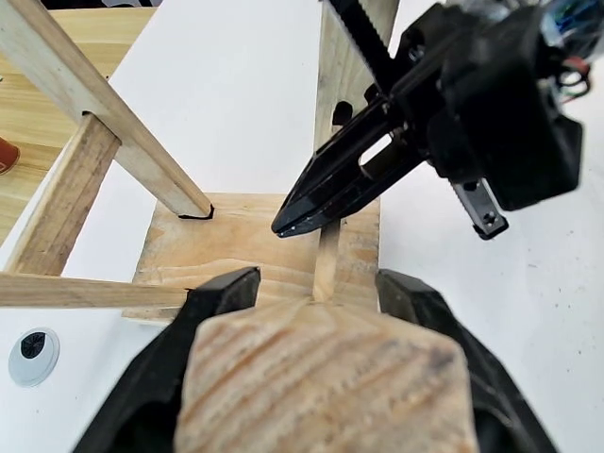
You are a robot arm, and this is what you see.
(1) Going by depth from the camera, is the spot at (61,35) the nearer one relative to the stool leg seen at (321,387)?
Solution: No.
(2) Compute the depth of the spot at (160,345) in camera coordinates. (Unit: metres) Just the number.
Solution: 0.06
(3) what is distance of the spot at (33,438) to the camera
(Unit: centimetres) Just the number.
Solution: 24
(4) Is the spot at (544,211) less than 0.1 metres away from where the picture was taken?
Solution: No.
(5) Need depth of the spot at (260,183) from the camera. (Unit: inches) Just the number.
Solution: 12
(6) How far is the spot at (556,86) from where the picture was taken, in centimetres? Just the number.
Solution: 9
